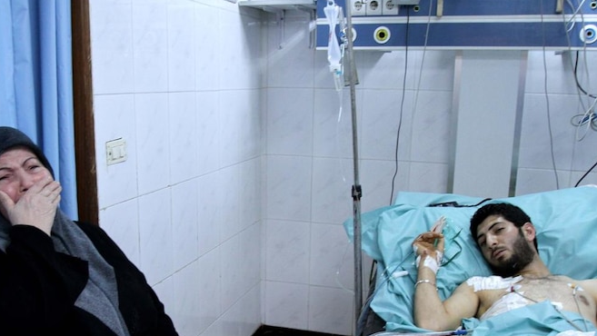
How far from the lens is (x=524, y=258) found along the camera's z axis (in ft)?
7.10

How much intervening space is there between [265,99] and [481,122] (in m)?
1.17

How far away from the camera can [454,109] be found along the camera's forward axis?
279 cm

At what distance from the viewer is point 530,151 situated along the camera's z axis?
2898 millimetres

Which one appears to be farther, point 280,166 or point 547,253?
point 280,166

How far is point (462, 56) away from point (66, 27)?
171 centimetres

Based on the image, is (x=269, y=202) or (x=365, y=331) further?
(x=269, y=202)

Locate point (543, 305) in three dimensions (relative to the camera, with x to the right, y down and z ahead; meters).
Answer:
(0.74, 0.42, 1.78)

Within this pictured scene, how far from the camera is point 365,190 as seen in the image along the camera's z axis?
10.4ft

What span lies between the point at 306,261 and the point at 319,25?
4.32ft

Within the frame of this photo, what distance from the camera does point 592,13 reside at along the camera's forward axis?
249cm

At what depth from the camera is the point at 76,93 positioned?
177 cm

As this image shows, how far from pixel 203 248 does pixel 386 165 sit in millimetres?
1060

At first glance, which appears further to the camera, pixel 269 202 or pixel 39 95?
pixel 269 202

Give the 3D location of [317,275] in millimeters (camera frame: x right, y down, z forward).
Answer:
(108, 608, 3328)

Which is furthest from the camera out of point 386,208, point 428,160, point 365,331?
point 428,160

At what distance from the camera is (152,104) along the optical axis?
2.19m

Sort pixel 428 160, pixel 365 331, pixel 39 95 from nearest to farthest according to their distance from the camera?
1. pixel 39 95
2. pixel 365 331
3. pixel 428 160

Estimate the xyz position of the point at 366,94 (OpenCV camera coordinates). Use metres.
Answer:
(0.35, -0.38, 3.09)

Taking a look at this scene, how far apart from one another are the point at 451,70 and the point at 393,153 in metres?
0.51

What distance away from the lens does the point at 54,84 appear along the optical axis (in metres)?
1.58

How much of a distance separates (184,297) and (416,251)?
1000 mm

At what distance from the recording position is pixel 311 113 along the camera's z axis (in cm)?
318
